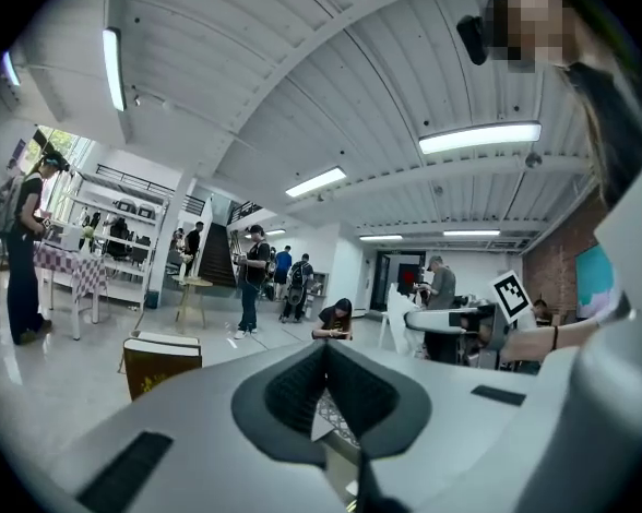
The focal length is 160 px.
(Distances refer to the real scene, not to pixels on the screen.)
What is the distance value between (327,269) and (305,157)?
9.274ft

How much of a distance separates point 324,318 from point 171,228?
315.6cm

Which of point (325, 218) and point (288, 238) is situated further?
point (288, 238)

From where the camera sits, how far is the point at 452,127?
125.3 cm

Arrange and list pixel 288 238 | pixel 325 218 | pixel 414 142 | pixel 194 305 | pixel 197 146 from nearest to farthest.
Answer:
pixel 414 142 < pixel 197 146 < pixel 194 305 < pixel 325 218 < pixel 288 238

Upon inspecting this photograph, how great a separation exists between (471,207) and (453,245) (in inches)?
75.04

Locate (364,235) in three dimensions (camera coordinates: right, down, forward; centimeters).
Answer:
(117.9, -58.7, 441.5)

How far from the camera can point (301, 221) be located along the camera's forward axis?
452.0 cm

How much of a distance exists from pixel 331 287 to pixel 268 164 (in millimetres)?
3184

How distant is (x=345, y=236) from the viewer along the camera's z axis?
4.660 m

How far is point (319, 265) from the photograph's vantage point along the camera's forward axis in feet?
15.035

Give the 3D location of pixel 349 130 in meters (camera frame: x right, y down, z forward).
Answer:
(0.350, -1.562, 1.741)

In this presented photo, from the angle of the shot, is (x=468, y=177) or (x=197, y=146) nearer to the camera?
(x=468, y=177)

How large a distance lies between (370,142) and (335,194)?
50.91 inches

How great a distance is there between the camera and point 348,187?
2.869m

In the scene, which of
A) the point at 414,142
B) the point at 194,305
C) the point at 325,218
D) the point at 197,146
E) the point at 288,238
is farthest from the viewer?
the point at 288,238

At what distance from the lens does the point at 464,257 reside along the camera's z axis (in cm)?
402.1

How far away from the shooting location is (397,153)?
1.919m

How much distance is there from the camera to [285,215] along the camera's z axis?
4.289m

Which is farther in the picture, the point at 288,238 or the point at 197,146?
the point at 288,238

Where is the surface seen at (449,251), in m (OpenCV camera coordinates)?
(3.949, -0.166, 4.323)

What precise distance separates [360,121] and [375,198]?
5.777 feet

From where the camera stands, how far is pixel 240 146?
7.312 ft
